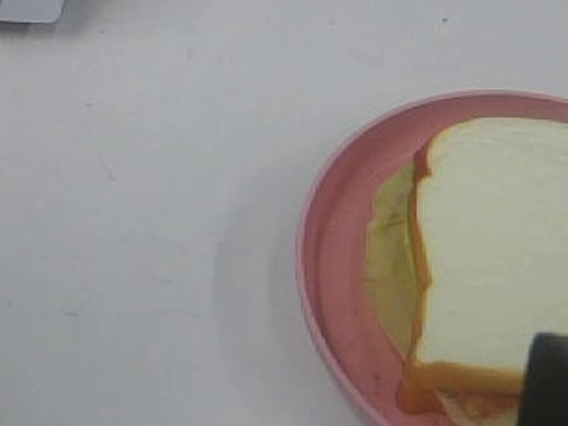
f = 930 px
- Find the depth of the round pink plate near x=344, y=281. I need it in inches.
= 16.6
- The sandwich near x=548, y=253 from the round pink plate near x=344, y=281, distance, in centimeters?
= 8.9
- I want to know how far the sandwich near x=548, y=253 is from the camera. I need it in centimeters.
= 38.2
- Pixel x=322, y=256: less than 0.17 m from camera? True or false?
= false
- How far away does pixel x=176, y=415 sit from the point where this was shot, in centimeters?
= 38.5
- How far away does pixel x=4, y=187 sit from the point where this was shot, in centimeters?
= 45.8
